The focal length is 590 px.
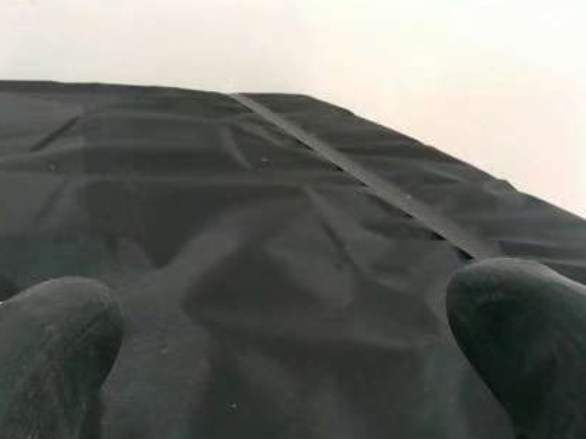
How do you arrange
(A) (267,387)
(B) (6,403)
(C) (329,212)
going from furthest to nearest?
(C) (329,212)
(A) (267,387)
(B) (6,403)

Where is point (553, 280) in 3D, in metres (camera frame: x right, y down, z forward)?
(0.036, 0.008, 0.085)

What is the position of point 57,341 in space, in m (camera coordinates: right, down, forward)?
(-0.030, 0.015, 0.072)

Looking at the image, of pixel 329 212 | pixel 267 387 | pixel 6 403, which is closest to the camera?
pixel 6 403

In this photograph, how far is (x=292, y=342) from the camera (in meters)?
0.222

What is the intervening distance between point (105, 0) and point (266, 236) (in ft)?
1.376

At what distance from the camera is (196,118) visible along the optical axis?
1.715ft

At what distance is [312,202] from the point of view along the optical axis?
33.2 cm

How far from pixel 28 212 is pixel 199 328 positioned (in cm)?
11.9

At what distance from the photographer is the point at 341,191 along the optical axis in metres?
0.348

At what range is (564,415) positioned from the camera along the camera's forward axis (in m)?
0.074

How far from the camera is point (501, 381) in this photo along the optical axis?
90 mm

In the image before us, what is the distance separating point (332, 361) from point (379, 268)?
70 mm

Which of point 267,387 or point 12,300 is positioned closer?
point 12,300

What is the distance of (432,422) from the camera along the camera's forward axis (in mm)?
191

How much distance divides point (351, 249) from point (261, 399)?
0.112m

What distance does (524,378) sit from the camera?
0.083m

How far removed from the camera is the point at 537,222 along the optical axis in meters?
0.322

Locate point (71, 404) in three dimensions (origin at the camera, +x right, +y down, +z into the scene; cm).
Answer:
(-2.9, 2.4, 7.4)

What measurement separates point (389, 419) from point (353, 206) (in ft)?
0.509

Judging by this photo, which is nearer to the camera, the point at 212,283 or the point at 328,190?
the point at 212,283

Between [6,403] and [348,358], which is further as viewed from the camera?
[348,358]

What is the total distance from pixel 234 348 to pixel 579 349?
0.154 m
